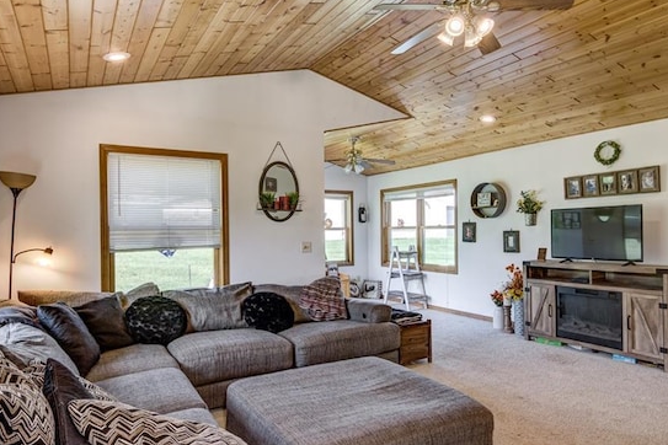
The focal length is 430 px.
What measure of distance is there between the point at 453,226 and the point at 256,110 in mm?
3869

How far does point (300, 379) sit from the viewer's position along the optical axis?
2.54m

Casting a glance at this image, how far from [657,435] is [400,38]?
3483 millimetres

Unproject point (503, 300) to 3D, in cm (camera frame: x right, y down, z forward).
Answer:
(223, 103, 568)

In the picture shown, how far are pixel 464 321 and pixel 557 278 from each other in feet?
5.09

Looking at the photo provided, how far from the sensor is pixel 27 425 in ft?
3.65

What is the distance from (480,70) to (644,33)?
4.08 feet

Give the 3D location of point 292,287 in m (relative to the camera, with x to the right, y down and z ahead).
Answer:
(-0.42, 0.65, 4.27)

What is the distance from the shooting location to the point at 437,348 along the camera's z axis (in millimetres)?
4849

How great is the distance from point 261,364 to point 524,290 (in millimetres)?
3493

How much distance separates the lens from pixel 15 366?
1.40 m

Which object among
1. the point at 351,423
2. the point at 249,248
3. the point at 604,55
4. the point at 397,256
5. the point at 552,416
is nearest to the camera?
the point at 351,423

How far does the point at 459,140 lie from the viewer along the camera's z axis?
19.7 ft

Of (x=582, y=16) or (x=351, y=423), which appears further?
(x=582, y=16)

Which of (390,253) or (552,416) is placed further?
(390,253)

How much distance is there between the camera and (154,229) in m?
3.97

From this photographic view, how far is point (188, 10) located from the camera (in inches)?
103

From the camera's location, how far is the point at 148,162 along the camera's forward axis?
3.96 metres

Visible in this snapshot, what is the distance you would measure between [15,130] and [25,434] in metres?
3.18

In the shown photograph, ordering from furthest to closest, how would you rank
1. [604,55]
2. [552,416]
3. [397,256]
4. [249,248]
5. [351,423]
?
[397,256] → [249,248] → [604,55] → [552,416] → [351,423]

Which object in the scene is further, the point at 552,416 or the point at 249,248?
the point at 249,248

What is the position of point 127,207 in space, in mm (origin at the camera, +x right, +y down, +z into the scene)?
(-1866, -137, 3859)

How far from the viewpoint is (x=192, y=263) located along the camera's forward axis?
13.7ft
